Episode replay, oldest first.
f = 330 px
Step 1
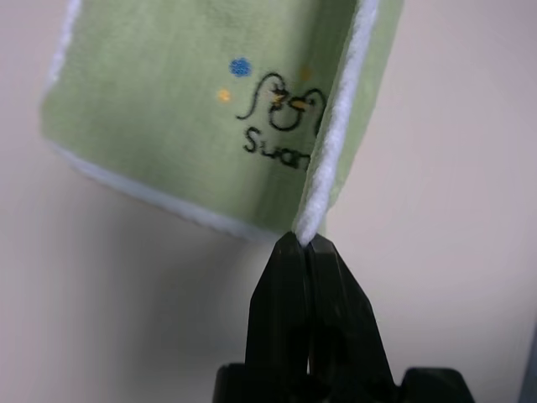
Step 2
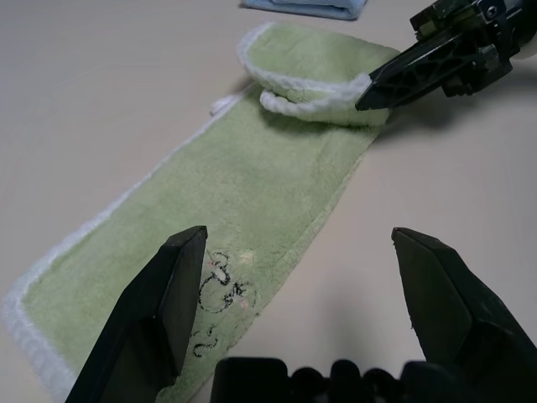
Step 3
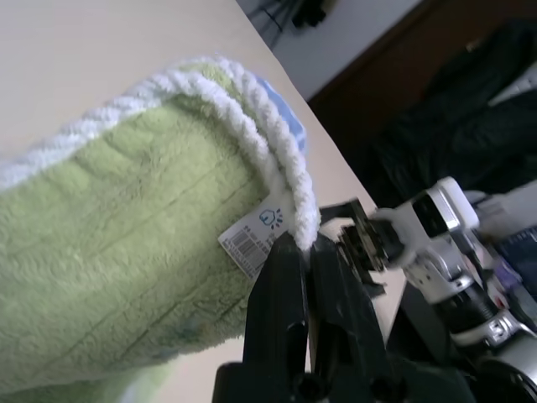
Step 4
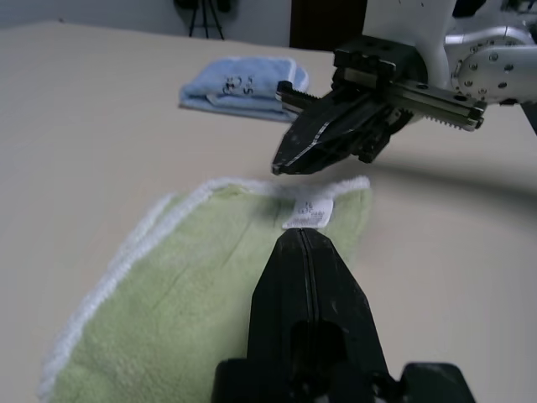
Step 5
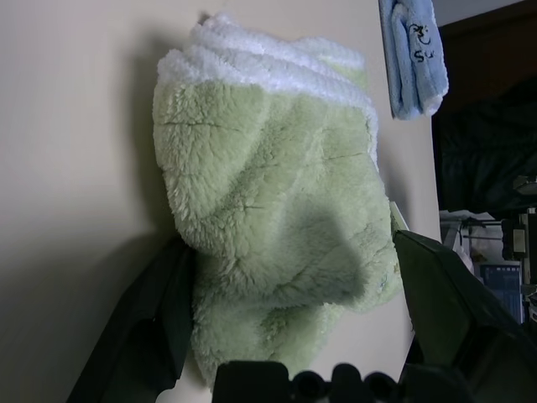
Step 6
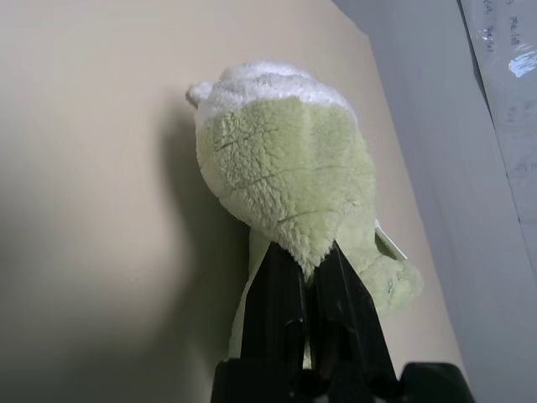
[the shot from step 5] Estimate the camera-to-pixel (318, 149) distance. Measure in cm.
12.4 cm
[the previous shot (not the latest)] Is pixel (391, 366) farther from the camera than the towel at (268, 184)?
Yep
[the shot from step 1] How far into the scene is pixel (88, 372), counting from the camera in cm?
16.5 cm
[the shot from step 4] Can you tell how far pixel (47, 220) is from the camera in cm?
26.8 cm
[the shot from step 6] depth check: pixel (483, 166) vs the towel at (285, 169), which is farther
Pixel (483, 166)
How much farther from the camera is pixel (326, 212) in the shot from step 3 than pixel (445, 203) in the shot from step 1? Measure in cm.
13.9 cm
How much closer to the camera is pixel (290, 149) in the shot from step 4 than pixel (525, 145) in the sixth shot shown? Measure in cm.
54.5 cm
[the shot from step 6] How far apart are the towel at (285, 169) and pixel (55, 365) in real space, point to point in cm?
7.8 cm
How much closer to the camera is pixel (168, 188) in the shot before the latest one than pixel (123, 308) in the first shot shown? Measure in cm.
6.4 cm
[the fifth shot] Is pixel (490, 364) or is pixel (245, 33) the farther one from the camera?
Pixel (245, 33)
